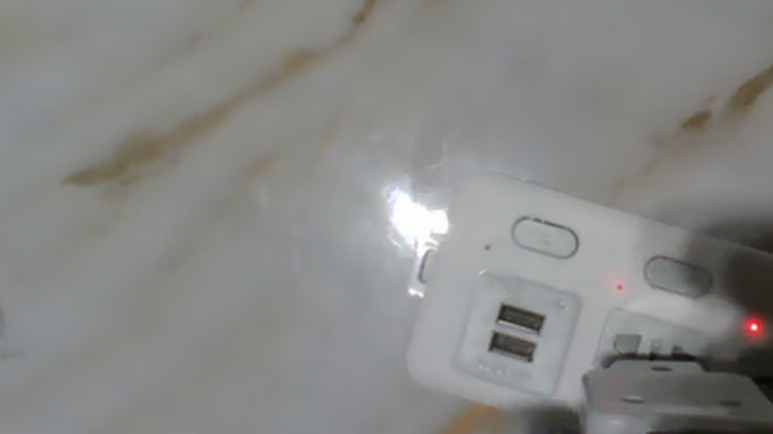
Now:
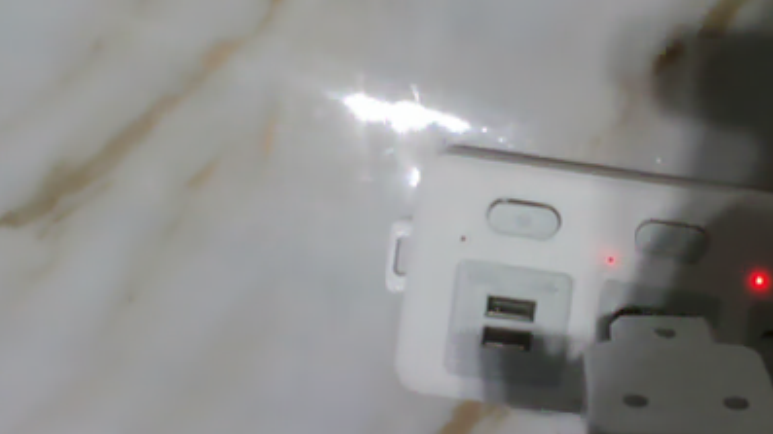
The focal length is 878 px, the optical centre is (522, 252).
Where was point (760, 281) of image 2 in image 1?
[754, 327]
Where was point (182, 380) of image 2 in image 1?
[204, 351]
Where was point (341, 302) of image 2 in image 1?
[365, 300]
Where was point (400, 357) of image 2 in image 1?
[411, 349]
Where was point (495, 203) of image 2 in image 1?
[521, 219]
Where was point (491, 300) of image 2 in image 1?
[504, 309]
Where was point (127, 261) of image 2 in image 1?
[178, 233]
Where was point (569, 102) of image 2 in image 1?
[601, 149]
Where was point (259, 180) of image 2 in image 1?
[312, 177]
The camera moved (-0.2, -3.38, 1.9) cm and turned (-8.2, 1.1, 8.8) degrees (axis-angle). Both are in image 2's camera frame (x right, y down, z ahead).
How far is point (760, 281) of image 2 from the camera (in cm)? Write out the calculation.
In image 1: (754, 327)
Lens distortion: small
Corrected for the turn = (754, 327) rotated by (8.2, -1.1, -8.8) degrees = (735, 167)
Parallax in y = 167 - 281 = -114 px
Pixels from centre = 167 - 252 = -85 px
Depth = (focal length · move down - pixels from centre · move ahead) / parallax = (878 · (-3.38) - (-85) · 1.9) / (-114) = (-2967.64 - (-161.5)) / (-114) = -2806.14 / (-114) = 24.6 cm
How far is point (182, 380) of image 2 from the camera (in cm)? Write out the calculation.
In image 1: (204, 351)
Lens distortion: small
Corrected for the turn = (204, 351) rotated by (8.2, -1.1, -8.8) degrees = (197, 274)
Parallax in y = 274 - 380 = -106 px
Pixels from centre = 274 - 252 = 22 px
Depth = (focal length · move down - pixels from centre · move ahead) / parallax = (878 · (-3.38) - 22 · 1.9) / (-106) = (-2967.64 - 41.8) / (-106) = -3009.44 / (-106) = 28.4 cm
